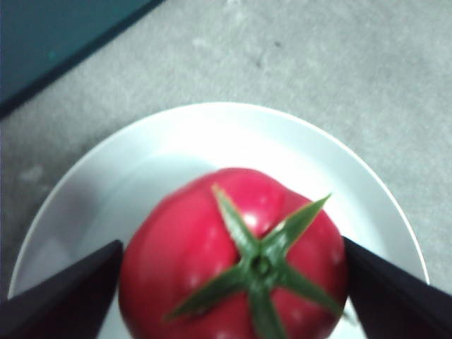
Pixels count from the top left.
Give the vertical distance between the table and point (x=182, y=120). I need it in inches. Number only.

0.6

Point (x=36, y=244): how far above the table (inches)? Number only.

0.6

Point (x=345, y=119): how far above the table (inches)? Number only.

0.0

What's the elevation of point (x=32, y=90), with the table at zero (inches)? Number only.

0.0

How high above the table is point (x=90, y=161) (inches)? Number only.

0.7

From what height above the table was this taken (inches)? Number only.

6.6

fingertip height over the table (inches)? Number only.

1.8

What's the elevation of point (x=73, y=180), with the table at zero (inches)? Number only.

0.7

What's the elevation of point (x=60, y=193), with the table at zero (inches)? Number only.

0.7

